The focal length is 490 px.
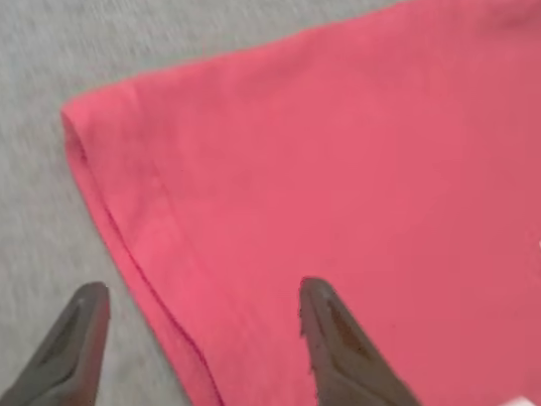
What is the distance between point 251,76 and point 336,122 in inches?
1.33

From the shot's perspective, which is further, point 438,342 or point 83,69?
point 438,342

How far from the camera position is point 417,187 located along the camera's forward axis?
0.604 ft

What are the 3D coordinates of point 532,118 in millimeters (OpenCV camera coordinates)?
(109, -35, 226)

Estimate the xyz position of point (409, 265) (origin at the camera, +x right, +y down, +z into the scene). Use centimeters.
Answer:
(4.6, 2.1, 17.2)

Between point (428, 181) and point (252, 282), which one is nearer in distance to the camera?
point (252, 282)

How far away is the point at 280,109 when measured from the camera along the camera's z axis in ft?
0.556

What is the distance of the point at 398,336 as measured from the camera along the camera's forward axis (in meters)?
0.161

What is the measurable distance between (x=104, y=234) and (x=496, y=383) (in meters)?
0.141

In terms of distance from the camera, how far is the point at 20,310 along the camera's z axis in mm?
115

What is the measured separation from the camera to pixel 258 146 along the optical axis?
161 millimetres

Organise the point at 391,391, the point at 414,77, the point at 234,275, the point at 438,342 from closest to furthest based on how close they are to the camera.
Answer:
the point at 391,391 → the point at 234,275 → the point at 438,342 → the point at 414,77

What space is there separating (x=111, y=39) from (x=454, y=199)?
0.132m

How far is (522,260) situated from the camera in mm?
197

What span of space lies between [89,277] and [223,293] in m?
0.038

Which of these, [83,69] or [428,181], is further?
[428,181]

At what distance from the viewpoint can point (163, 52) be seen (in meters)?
0.158

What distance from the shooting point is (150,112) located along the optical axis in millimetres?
146

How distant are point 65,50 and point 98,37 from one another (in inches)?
0.45

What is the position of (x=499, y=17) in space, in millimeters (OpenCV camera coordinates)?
(100, -81, 239)

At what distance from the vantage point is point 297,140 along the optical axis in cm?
16.8

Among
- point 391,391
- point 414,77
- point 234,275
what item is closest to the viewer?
point 391,391

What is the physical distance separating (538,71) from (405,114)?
0.087m
